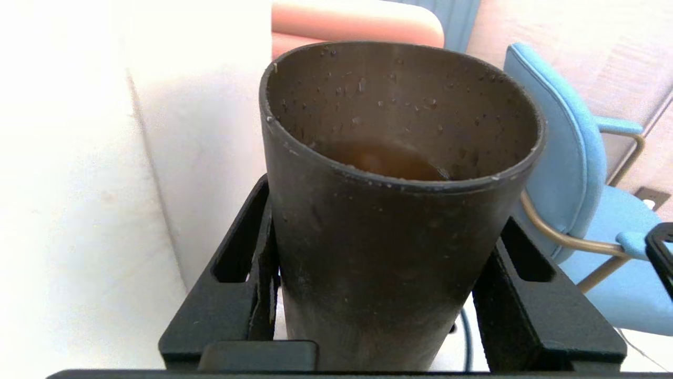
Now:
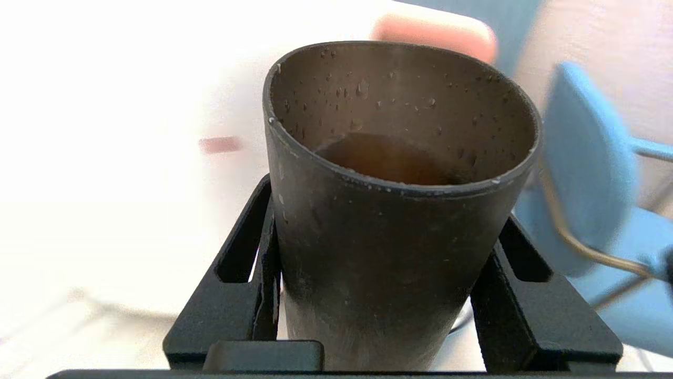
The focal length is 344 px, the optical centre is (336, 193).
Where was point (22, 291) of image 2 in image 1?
out of view
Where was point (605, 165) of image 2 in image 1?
[571, 146]
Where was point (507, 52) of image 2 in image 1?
[458, 38]
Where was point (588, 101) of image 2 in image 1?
[546, 81]
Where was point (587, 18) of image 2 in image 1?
out of view
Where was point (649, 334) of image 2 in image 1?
[627, 313]
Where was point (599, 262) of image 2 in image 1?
[575, 248]
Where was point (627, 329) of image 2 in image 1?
[607, 311]
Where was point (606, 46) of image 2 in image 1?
[552, 25]
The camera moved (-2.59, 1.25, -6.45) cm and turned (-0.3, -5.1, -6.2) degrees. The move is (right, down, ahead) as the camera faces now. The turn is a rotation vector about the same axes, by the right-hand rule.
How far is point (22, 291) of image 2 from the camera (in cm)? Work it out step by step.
Match in image 1: out of view, so can't triangulate
Depth by eye ≈ 24.2 cm
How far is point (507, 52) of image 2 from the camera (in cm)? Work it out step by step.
Match in image 1: (458, 38)
Lens distortion: small
Without the rotation = (458, 38) rotated by (0.3, 5.1, 6.2) degrees = (511, 46)
Parallax in y = 46 − 52 = -6 px, too small to triangulate
Depth by eye ≈ 96.4 cm
